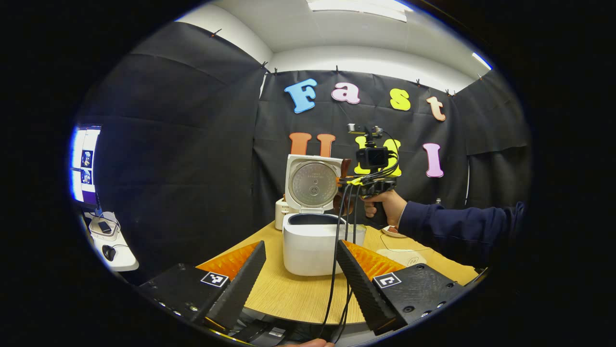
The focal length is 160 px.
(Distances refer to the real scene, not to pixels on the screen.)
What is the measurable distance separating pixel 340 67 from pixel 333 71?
97 millimetres

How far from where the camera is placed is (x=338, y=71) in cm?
102.6

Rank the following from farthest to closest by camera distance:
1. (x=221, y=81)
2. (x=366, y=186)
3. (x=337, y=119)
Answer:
(x=337, y=119), (x=221, y=81), (x=366, y=186)

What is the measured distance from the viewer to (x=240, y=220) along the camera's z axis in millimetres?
965

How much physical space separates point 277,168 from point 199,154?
53.4 cm

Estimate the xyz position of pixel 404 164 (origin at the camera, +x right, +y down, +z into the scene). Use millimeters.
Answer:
(704, -94, 955)

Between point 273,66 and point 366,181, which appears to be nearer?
point 366,181

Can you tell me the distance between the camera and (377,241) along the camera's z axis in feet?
2.02

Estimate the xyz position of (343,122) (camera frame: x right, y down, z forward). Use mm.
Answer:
(261, -440, 1037)

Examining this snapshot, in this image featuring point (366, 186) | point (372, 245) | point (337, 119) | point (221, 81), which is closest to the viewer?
point (366, 186)

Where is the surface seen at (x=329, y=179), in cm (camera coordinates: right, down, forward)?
(8.2, 1.6, 58.4)

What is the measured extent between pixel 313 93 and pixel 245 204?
108.5 centimetres

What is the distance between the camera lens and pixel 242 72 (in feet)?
2.72

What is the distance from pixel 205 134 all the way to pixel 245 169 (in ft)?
1.31

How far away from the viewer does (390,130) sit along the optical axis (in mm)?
988

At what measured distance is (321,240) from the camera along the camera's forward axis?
1.073 ft

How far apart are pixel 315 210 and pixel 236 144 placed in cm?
72.1

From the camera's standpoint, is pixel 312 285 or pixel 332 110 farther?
pixel 332 110

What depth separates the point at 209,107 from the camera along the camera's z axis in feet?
2.26

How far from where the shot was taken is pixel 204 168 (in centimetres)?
73.3

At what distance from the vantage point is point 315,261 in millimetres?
332

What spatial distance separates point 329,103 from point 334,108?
6.2cm

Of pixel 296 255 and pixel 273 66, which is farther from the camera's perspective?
pixel 273 66
